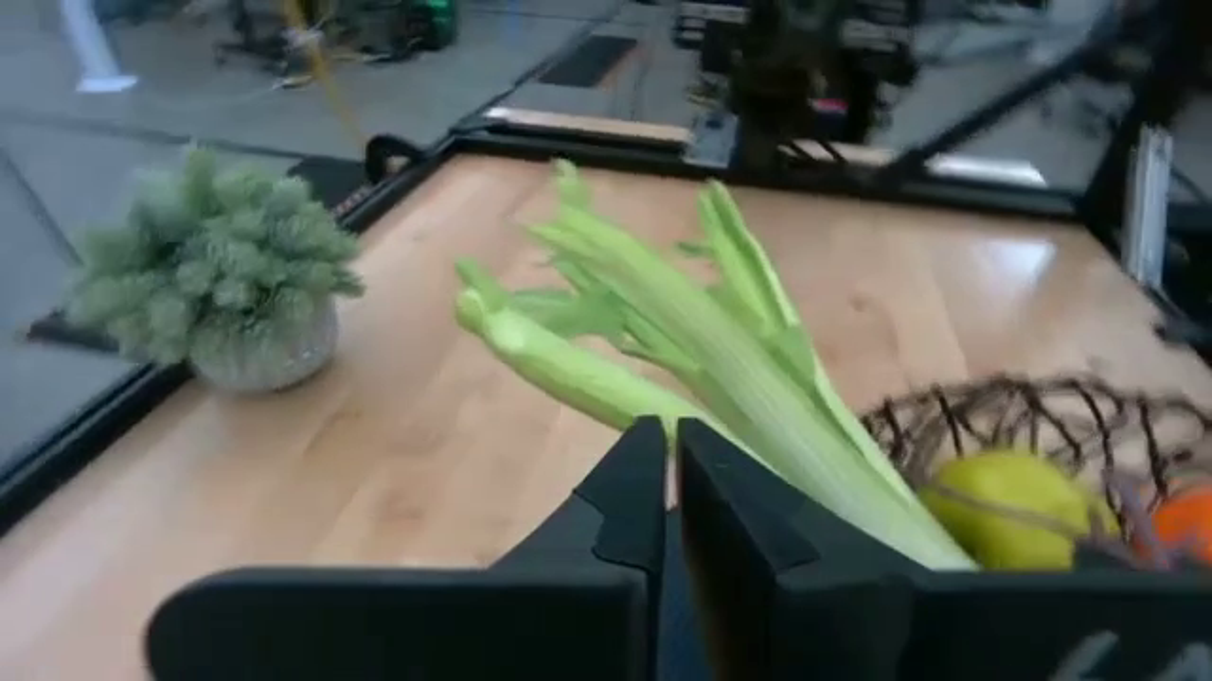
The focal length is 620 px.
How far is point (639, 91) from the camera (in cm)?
367.9
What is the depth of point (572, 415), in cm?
40.2
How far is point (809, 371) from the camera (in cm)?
21.4
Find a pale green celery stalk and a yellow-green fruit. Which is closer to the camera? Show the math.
Pale green celery stalk: pixel (784, 432), depth ≈ 18.4 cm
Yellow-green fruit: pixel (1008, 479), depth ≈ 24.0 cm
Depths: 18.4 < 24.0
Closer: pale green celery stalk
